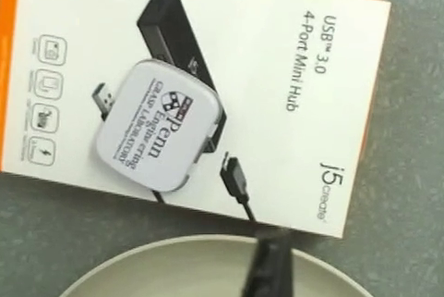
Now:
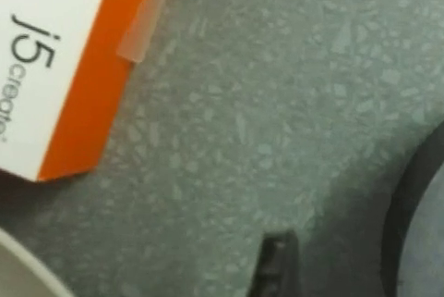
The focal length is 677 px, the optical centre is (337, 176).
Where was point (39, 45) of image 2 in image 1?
[334, 175]
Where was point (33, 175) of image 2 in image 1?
[340, 235]
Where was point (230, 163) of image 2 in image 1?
[415, 201]
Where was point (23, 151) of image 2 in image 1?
[334, 225]
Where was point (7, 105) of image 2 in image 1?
[324, 204]
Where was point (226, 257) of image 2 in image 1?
[421, 250]
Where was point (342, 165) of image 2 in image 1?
out of view
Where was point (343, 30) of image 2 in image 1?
out of view
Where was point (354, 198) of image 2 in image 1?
out of view
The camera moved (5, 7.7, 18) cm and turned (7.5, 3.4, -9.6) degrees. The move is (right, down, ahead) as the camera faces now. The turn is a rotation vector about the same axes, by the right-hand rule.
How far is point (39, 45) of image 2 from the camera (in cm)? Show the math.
Same point in image 1: (334, 175)
Lens distortion: small
With the camera's turn undone = (334, 175) rotated by (-7.5, -3.4, 9.6) degrees = (286, 260)
Shift in x = 286 - 39 = 247 px
Pixels from centre = 286 - 337 = -51 px
Depth = (focal length * move right - pixels from centre * move ahead) / shift = (677 * 5 - (-51) * 18) / 247 = (3385 - (-918)) / 247 = 4303 / 247 = 17.4 cm
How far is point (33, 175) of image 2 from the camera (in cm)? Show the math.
Same point in image 1: (340, 235)
Lens distortion: small
With the camera's turn undone = (340, 235) rotated by (-7.5, -3.4, 9.6) degrees = (282, 322)
Shift in x = 282 - 33 = 249 px
Pixels from centre = 282 - 337 = -55 px
Depth = (focal length * move right - pixels from centre * move ahead) / shift = (677 * 5 - (-55) * 18) / 249 = (3385 - (-990)) / 249 = 4375 / 249 = 17.6 cm
